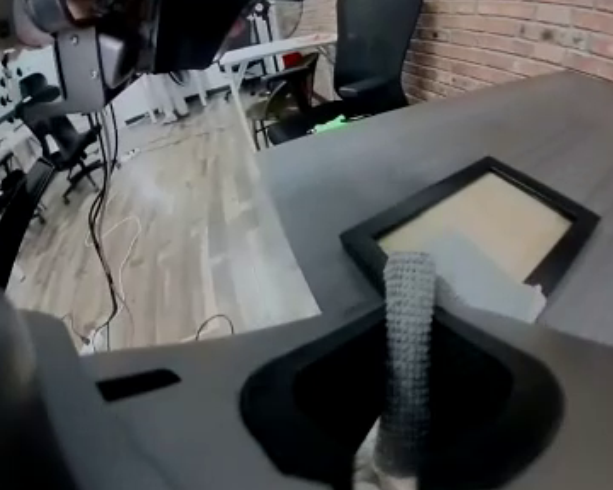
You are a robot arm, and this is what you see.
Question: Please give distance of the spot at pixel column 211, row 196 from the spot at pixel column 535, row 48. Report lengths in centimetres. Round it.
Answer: 189 cm

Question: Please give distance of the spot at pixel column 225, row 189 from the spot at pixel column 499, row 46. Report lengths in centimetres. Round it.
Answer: 174 cm

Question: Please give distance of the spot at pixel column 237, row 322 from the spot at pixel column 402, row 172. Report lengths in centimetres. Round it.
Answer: 103 cm

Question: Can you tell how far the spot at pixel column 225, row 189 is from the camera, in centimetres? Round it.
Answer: 179 cm

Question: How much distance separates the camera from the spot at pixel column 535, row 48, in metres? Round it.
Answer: 0.39 m

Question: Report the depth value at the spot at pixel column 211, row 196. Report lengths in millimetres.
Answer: 1770 mm

